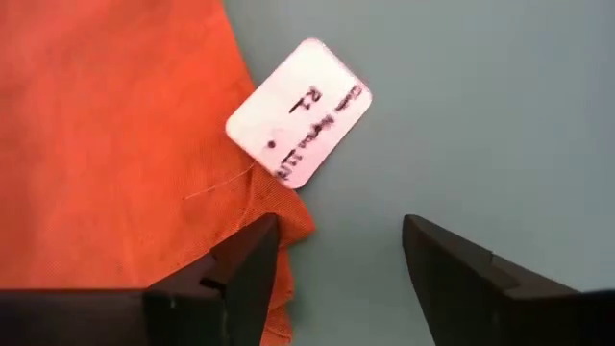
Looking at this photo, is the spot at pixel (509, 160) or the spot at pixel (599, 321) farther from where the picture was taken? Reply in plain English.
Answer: The spot at pixel (509, 160), it's more distant.
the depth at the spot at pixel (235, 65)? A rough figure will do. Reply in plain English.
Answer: It's roughly 0.12 m from the lens.
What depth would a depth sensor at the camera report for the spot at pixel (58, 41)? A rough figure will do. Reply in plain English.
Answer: Maybe 0.12 m.
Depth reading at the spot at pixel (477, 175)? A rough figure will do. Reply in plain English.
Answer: Estimated at 0.11 m.
